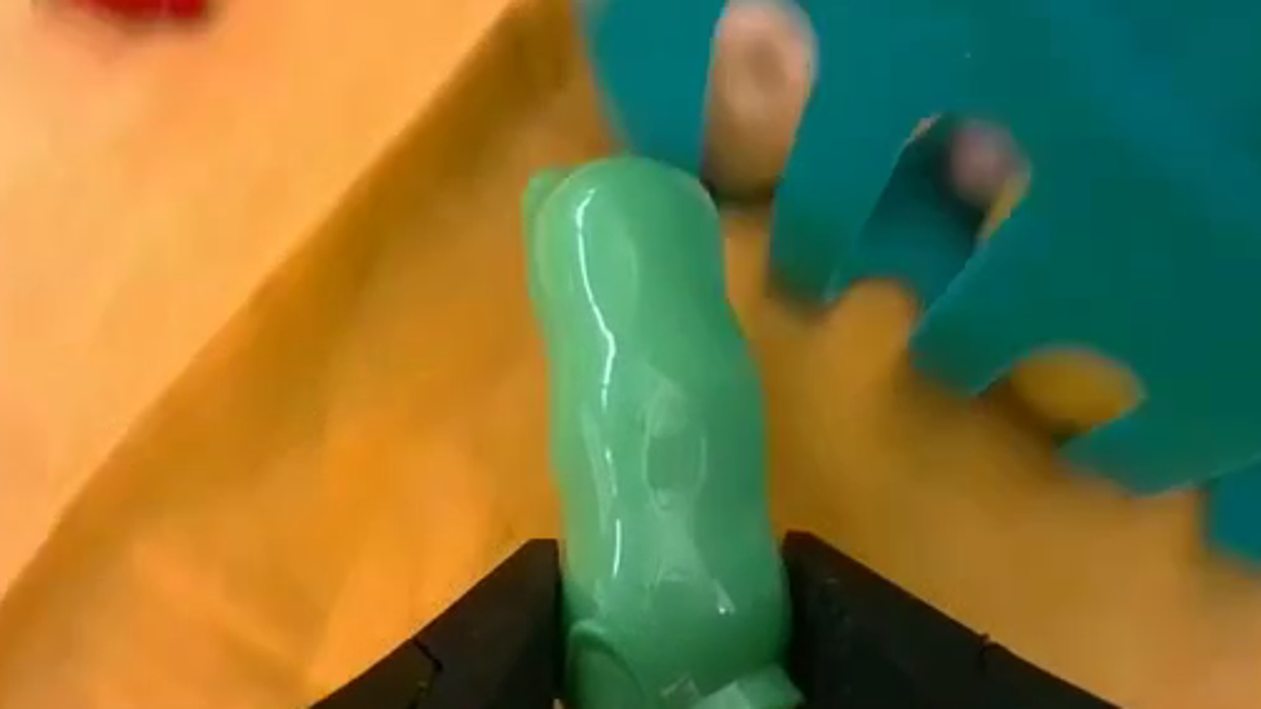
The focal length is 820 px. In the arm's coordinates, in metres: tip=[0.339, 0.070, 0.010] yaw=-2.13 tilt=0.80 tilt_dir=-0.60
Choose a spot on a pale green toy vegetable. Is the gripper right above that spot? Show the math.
Pale green toy vegetable: pixel (658, 507)
Going straight down, the gripper lands at: (651, 579)
Gap right in the image ≈ -0.002 m
Gap up in the image ≈ 0.002 m
Image right, in the arm's axes = (cos(yaw), sin(yaw)) = (cos(-2.13), sin(-2.13)) = (-0.531, -0.848)
Image up, in the arm's axes = (-sin(yaw), cos(yaw)) = (0.848, -0.531)
Move = gap right × image right + gap up × image up = -0.002 × (-0.531, -0.848) + 0.002 × (0.848, -0.531) = (0.003, 0.001) m
New position = tip + move = (0.339, 0.070) + (0.003, 0.001) = (0.342, 0.071) m
Length of the move = √(0.003² + 0.001²) = 0.003 m
Lined up (within 0.02 m)? 0.003 < 0.02, so yes
